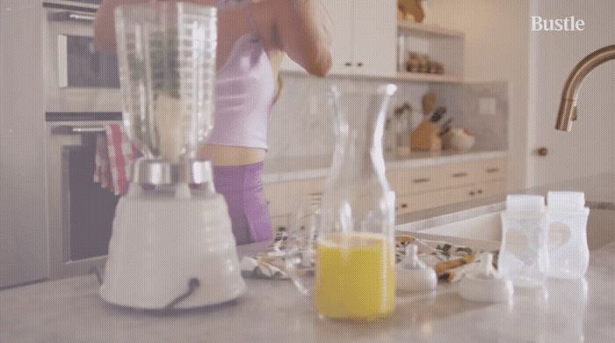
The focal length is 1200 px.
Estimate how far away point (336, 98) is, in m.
1.364
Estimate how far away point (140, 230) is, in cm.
139.7
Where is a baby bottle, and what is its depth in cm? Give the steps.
Pixel: (524, 241)
Opposite edges: (524, 195), (524, 286)
Size in pixels = 286 - 195 = 91 px
True size: about 11.9 cm
Depth = focal length * true size / size in pixels = 1200 * 11.9 / 91 = 156.9 cm
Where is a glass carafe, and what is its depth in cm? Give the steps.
Pixel: (356, 215)
Opposite edges: (352, 318), (361, 91)
Size in pixels = sqrt((361 - 352)^2 + (318 - 91)^2) = 227 px
True size: about 25.9 cm
Depth = focal length * true size / size in pixels = 1200 * 25.9 / 227 = 136.9 cm
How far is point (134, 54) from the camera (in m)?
1.433
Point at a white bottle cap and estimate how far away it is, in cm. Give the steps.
Pixel: (566, 201)
Opposite edges: (546, 200), (584, 201)
Size in pixels = sqrt((584 - 546)^2 + (201 - 200)^2) = 38 px
True size: about 5.2 cm
Depth = focal length * true size / size in pixels = 1200 * 5.2 / 38 = 164.2 cm
